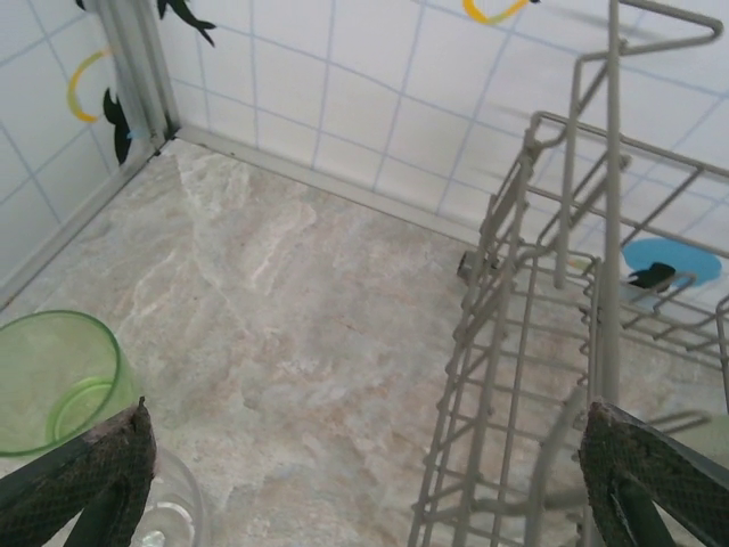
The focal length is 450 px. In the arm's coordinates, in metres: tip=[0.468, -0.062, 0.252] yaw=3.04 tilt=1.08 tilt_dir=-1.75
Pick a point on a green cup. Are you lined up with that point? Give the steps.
Green cup: at (50, 383)
Where the gripper would land if lowered straight down: (313, 529)
Error right in the image ≈ -0.190 m
Error up in the image ≈ 0.085 m
Image right, in the arm's axes = (cos(yaw), sin(yaw)) = (cos(3.04), sin(3.04)) = (-0.995, 0.101)
Image up, in the arm's axes = (-sin(yaw), cos(yaw)) = (-0.101, -0.995)
Move = error right * image right + error up * image up = -0.190 * (-0.995, 0.101) + 0.085 * (-0.101, -0.995) = (0.180, -0.104) m
New position = tip + move = (0.468, -0.062) + (0.180, -0.104) = (0.648, -0.166) m
Length of the move = sqrt(0.180^2 + (-0.104)^2) = 0.208 m
Lined up (within 0.02 m)? 0.208 >= 0.02, so no
